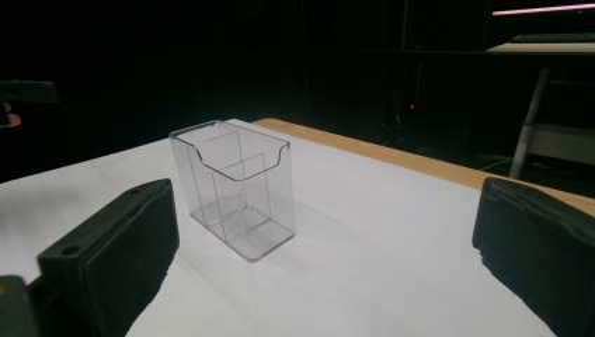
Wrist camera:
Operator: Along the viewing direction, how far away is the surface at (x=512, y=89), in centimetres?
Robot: 147.8
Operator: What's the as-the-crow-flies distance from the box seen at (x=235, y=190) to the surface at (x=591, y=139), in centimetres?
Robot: 162.5
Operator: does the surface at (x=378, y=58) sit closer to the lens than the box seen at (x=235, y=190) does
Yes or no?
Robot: no
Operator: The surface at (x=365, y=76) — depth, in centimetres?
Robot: 163.8
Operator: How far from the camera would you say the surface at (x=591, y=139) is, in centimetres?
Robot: 125.6
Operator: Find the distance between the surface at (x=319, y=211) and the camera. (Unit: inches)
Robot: 14.0
